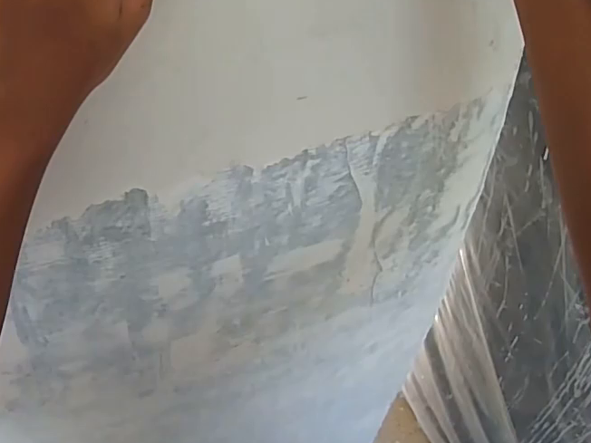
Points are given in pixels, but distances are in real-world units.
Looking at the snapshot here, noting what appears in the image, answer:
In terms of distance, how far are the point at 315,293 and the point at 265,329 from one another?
63 millimetres

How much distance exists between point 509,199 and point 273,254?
0.373 m

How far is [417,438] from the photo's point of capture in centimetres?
163.0

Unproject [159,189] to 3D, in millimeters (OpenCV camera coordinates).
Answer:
(-96, -22, 390)

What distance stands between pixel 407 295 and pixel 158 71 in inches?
17.00

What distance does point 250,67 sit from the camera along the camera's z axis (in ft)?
1.165

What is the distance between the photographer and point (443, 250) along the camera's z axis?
624 millimetres

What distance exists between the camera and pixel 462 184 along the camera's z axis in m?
0.554

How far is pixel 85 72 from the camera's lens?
268 mm

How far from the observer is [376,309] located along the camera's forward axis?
641 millimetres

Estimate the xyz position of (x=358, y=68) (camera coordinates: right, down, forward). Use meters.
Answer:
(0.048, -0.111, 0.395)

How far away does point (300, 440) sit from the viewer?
2.718 feet

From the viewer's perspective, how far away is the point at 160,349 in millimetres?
514

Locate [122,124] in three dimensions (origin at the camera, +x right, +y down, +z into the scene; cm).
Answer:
(-11.0, -6.1, 34.0)

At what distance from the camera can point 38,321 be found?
1.386ft

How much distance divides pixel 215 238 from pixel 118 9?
227 millimetres

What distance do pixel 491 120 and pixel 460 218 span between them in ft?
0.417
